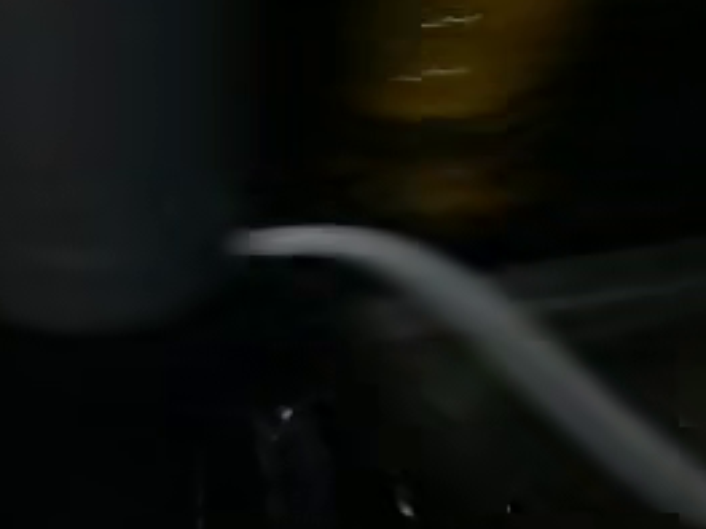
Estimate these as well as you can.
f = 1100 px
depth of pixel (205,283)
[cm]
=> roughly 35.3 cm
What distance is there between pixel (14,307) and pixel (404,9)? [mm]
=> roughly 170 mm
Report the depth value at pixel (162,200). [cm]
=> roughly 32.3 cm
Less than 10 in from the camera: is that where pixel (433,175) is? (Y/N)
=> N
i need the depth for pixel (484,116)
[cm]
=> roughly 41.7 cm
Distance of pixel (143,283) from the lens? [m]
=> roughly 0.335 m
